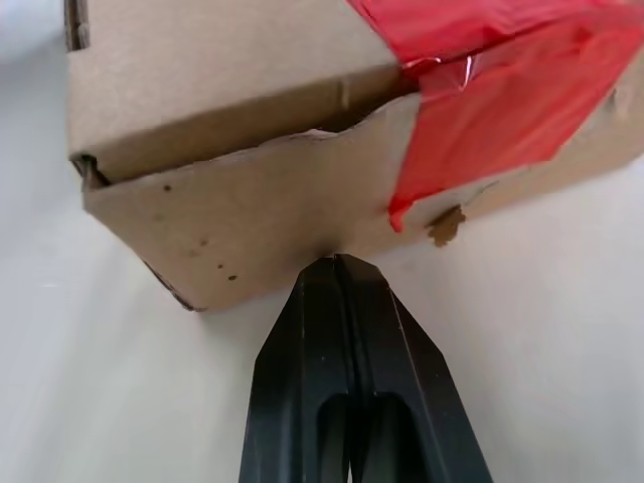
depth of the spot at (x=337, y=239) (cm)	8.8
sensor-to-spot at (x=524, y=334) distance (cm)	10.1
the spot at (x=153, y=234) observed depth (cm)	6.5
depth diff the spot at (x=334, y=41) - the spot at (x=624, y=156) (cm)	-5.2
